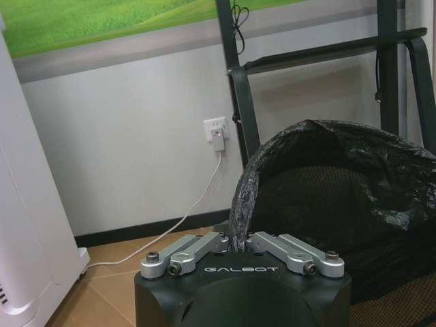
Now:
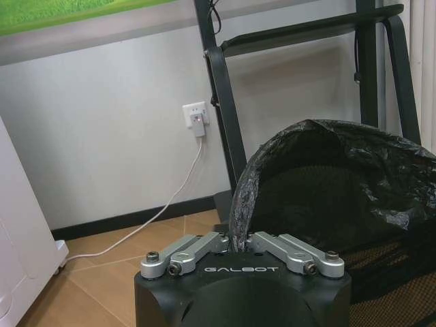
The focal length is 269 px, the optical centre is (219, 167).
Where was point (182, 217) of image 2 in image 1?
[198, 229]
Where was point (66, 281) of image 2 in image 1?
[86, 288]
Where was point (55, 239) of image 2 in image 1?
[78, 246]
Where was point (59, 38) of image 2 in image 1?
[90, 55]
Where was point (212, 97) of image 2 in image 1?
[234, 113]
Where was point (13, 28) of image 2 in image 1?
[50, 46]
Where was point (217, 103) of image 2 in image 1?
[239, 119]
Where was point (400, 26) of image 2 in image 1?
[423, 48]
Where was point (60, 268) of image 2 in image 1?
[81, 275]
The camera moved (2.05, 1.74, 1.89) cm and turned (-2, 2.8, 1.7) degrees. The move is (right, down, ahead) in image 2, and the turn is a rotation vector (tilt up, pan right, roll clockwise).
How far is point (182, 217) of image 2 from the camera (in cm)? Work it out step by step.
In image 1: (198, 229)
Lens distortion: small
Corrected for the turn = (198, 229) rotated by (2, -2.8, -1.7) degrees = (187, 220)
Disparity in x = 187 − 182 = 5 px, too small to triangulate
Estimated depth ≈ 109.9 cm
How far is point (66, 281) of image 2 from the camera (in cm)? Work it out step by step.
In image 1: (86, 288)
Lens distortion: small
Corrected for the turn = (86, 288) rotated by (2, -2.8, -1.7) degrees = (75, 284)
Disparity in x = 75 − 66 = 9 px, too small to triangulate
Estimated depth ≈ 84.0 cm
